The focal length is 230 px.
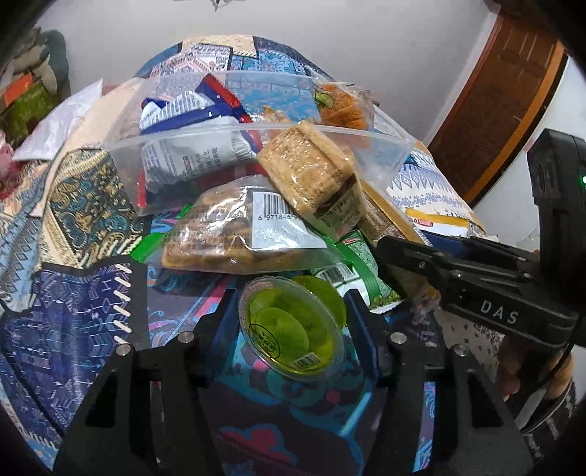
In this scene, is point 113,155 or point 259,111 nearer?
point 113,155

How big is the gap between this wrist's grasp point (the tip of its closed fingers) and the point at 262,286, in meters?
0.033

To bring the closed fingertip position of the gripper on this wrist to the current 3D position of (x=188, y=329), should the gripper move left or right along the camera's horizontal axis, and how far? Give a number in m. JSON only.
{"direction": "left", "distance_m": 0.059}

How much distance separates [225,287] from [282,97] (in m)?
0.271

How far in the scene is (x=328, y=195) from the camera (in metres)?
0.113

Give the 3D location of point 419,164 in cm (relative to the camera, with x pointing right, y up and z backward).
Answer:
(19.8, 11.3, -30.2)

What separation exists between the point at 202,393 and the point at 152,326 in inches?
1.86

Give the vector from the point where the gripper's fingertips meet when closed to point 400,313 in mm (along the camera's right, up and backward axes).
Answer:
(78, -21, -13)

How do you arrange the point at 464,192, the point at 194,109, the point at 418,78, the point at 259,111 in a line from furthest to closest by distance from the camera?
the point at 464,192 → the point at 418,78 → the point at 259,111 → the point at 194,109

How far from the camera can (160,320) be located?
10.7 centimetres

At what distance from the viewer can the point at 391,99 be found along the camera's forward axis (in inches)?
56.48

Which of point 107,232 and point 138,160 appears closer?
point 138,160

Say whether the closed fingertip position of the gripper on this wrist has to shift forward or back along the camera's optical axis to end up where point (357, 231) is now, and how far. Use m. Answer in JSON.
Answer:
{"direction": "forward", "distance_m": 0.041}

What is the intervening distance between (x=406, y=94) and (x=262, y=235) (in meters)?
1.971

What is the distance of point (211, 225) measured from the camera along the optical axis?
10.6 centimetres

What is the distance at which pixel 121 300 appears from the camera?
10.6cm

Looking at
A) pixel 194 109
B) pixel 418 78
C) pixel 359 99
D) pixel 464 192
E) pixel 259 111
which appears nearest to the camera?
pixel 194 109

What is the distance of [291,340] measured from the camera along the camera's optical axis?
98 mm

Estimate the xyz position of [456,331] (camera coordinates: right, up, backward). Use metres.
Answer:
(0.143, -0.084, -0.146)

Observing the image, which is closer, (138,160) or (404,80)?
(138,160)

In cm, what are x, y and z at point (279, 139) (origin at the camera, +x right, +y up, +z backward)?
(-0.9, 5.8, -12.6)

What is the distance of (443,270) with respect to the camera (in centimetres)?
9.6

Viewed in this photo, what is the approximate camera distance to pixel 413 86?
1.335m

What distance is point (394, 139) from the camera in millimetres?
171

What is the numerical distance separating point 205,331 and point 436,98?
2.278m

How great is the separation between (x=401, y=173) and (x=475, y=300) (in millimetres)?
241

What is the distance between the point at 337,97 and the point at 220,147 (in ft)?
0.407
